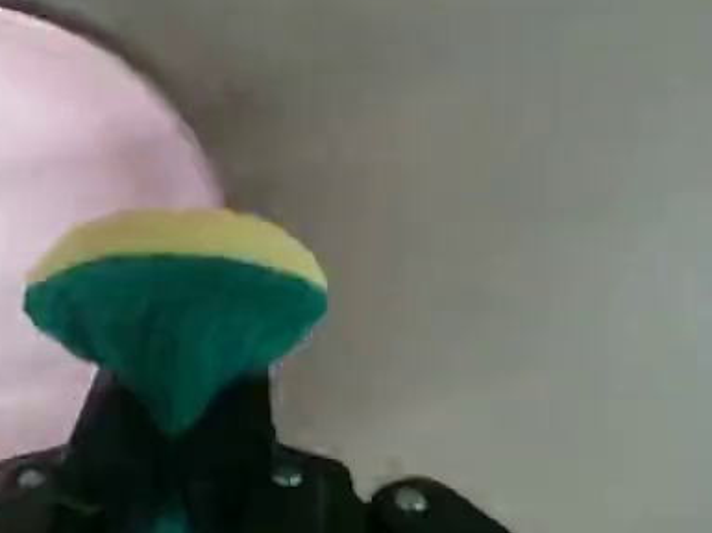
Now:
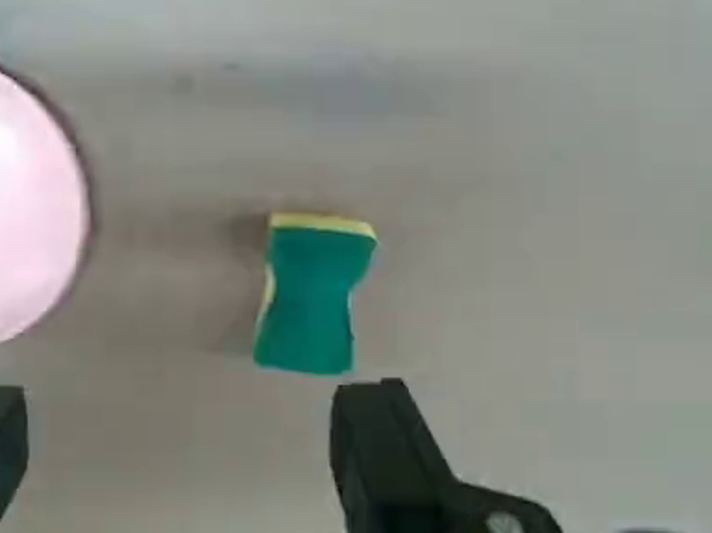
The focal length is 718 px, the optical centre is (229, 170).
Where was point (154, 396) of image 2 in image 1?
[352, 403]
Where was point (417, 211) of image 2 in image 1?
[700, 31]
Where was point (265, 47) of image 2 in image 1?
out of view
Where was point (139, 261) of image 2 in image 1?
[288, 230]
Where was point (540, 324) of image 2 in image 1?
out of view
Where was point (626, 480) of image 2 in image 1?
out of view
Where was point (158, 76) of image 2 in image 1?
out of view
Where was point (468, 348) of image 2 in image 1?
out of view
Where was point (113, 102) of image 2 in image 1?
out of view
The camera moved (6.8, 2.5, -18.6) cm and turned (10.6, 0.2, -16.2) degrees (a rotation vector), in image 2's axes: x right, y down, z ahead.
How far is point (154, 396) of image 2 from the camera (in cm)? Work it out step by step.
In image 1: (352, 403)
Lens distortion: small
Corrected for the turn = (352, 403) rotated by (-10.6, -0.2, 16.2) degrees = (264, 587)
Shift in y = 587 - 396 = 191 px
Pixels from centre = 587 - 170 = 417 px
Depth = (focal length × move down - pixels from centre × move ahead) / shift = (718 × 2.5 - 417 × (-18.6)) / 191 = (1795 - (-7756.2)) / 191 = 9551.2 / 191 = 50.0 cm
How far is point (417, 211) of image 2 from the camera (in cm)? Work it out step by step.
In image 1: (700, 31)
Lens distortion: small
Corrected for the turn = (700, 31) rotated by (-10.6, -0.2, 16.2) degrees = (697, 299)
Shift in x = 697 - 417 = 280 px
Pixels from centre = 697 - 229 = 468 px
Depth = (focal length × move right - pixels from centre × move ahead) / shift = (718 × 6.8 - 468 × (-18.6)) / 280 = (4882.4 - (-8704.8)) / 280 = 13587.2 / 280 = 48.5 cm
